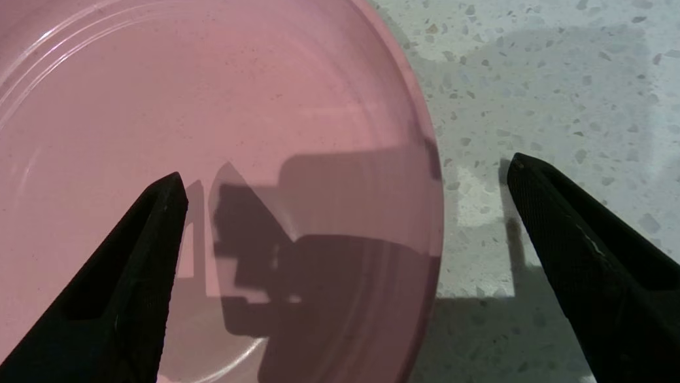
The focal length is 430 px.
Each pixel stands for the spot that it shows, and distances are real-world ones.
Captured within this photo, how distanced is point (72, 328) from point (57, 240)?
0.107 m

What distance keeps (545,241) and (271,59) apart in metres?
0.110

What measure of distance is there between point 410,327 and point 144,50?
143mm

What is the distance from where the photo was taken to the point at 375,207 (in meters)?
0.137

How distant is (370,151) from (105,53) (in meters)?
0.117

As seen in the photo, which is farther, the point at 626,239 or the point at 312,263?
the point at 312,263

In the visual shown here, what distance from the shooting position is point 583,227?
3.44 inches

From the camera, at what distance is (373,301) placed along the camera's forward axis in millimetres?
129

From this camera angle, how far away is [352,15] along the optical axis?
0.479ft

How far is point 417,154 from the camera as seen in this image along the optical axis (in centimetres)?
13.4

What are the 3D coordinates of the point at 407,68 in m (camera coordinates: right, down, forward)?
(0.021, -0.039, 0.138)

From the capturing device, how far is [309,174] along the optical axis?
5.68 inches

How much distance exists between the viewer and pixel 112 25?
0.170 metres

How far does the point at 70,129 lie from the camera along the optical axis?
163 mm

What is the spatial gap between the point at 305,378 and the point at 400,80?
98 mm

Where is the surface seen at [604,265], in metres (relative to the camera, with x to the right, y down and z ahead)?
(0.049, 0.014, 0.080)

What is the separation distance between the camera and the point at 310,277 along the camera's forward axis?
136mm

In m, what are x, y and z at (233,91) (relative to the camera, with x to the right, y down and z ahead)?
(-0.040, -0.037, 0.156)

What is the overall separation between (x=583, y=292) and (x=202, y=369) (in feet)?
0.365

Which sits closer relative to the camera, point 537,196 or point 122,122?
point 537,196

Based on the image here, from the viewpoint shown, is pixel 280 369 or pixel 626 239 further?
pixel 280 369
